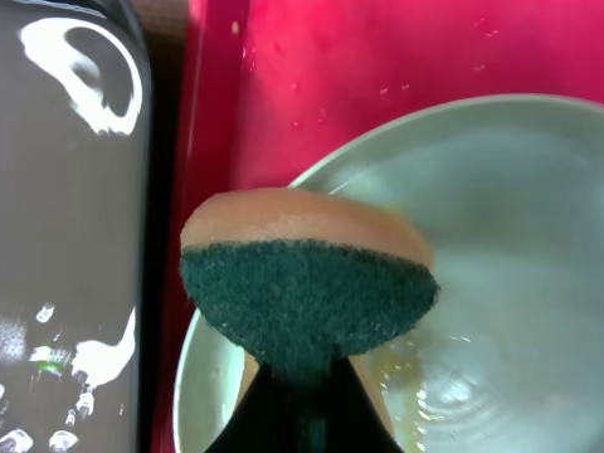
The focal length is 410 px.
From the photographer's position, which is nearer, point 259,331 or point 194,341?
point 259,331

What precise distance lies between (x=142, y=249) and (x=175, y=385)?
1.80 inches

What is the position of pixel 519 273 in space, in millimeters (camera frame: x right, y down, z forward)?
(77, 17, 144)

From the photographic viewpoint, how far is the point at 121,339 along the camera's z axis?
0.458 ft

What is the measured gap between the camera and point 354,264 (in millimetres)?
79

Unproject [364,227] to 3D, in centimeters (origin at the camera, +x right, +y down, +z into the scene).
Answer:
(1.3, 0.0, 8.4)

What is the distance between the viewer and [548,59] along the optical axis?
0.132 m

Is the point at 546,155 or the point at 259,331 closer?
the point at 259,331

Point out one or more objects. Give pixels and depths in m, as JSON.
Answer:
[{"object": "sponge", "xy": [307, 288], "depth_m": 0.077}]

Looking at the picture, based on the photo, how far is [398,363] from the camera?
14.7 cm

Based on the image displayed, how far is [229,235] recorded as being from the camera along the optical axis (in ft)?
0.265

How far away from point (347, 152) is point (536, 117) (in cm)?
6.0

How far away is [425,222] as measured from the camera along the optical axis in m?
0.135

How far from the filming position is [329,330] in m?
0.078

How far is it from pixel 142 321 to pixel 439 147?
0.112m

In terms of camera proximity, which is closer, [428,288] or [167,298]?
[428,288]

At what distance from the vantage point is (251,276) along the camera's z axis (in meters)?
0.078

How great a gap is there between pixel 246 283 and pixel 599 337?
0.148 metres
